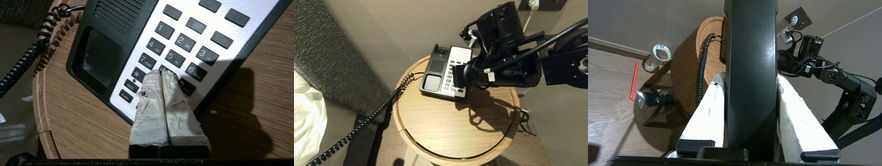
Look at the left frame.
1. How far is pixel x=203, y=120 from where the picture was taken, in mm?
147 millimeters
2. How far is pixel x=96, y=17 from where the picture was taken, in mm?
144 millimeters
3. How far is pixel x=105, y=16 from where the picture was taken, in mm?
140 millimeters
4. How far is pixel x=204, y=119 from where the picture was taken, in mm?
146 millimeters
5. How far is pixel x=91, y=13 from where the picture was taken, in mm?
146 millimeters
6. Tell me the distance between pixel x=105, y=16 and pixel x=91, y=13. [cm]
1.7 centimeters
